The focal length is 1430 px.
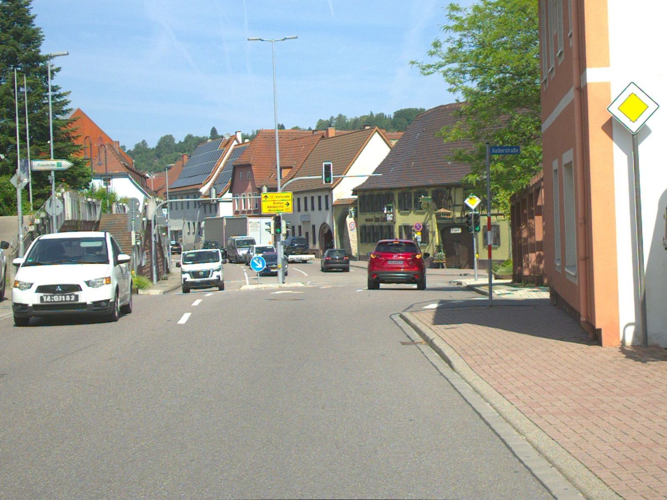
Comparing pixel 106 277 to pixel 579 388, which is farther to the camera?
pixel 106 277

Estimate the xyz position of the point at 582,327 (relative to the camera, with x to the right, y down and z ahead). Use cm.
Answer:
(337, 105, 1937)

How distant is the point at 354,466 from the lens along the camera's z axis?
30.5 ft

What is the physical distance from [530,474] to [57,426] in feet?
13.1

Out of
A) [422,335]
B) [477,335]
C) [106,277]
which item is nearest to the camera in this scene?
[477,335]

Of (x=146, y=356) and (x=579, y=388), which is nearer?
(x=579, y=388)

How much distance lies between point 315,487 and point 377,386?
5.64 metres

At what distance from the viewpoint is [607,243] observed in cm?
1584

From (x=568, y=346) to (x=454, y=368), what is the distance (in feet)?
5.83

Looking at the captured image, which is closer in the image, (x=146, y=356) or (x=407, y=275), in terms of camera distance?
(x=146, y=356)

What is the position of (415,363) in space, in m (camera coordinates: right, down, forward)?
(0.95, 1.31, 16.48)

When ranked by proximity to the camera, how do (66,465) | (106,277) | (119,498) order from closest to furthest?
(119,498)
(66,465)
(106,277)

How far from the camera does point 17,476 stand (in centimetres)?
871

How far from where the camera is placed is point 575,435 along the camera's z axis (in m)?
10.3

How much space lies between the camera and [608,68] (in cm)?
1578

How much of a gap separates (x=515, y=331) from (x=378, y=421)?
841 cm

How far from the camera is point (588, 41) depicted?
16359mm

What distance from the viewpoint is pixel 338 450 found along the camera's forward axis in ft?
32.1

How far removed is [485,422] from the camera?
1125cm

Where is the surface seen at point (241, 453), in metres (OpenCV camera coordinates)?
(-0.63, 1.39, 9.83)

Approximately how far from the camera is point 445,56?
139 feet

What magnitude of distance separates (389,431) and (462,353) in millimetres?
6077

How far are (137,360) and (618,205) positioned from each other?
5726 mm
